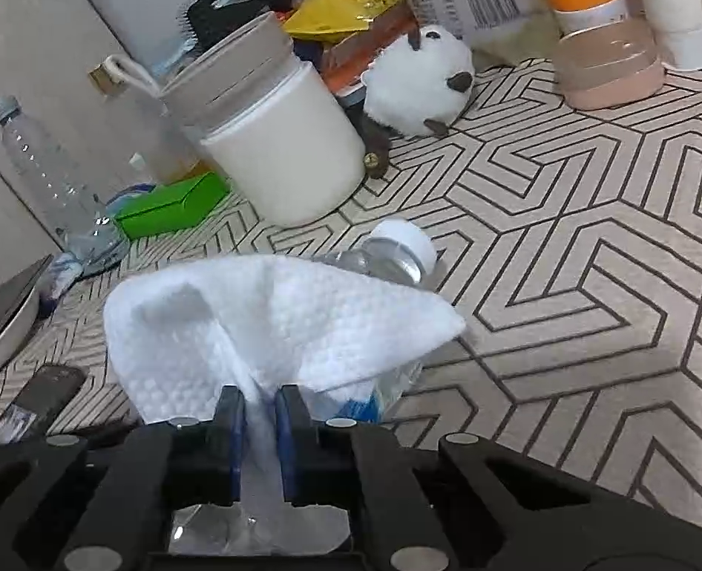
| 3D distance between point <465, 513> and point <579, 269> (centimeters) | 17 |
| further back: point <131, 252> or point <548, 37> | point <131, 252> |
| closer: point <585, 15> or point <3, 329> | point <585, 15> |
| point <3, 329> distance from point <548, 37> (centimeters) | 58 |
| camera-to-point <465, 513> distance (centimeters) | 8 |
